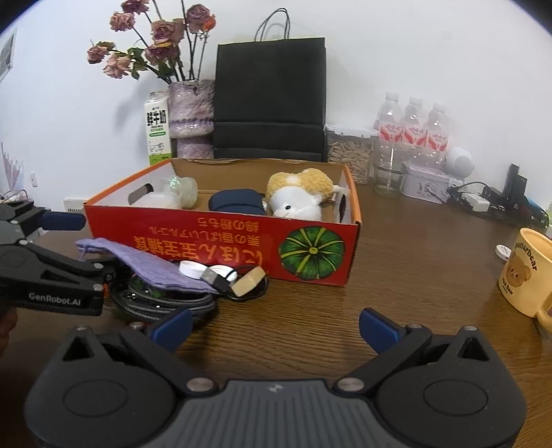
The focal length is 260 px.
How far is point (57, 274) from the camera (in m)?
0.108
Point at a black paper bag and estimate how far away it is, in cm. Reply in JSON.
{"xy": [269, 103], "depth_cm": 49.6}
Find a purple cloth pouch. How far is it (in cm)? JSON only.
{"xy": [148, 265], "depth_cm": 18.1}
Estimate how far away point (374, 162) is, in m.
0.498
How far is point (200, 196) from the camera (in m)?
0.454
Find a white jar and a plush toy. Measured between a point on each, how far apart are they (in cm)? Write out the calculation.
White jar: at (155, 200), depth ≈ 33.6 cm
Plush toy: at (297, 200), depth ≈ 32.6 cm
Gap in the image plane ≈ 20.0 cm
Depth gap = 33.6 - 32.6 = 1.0 cm
Total distance = √(gap in the image plane² + depth gap²) = √(20.0² + 1.0²) = 20.0 cm
